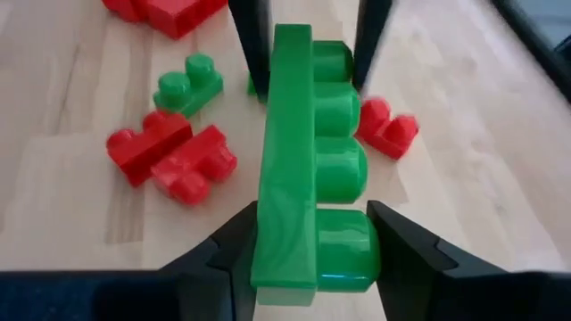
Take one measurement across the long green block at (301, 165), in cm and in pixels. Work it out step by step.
Actual size ≈ 3.9 cm
Opposite edges: (262, 162), (366, 171)
Size in the image = √((366 − 262)² + (171 − 162)²) = 104 px
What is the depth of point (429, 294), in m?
0.064
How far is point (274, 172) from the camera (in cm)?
9.8
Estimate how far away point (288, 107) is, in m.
0.115
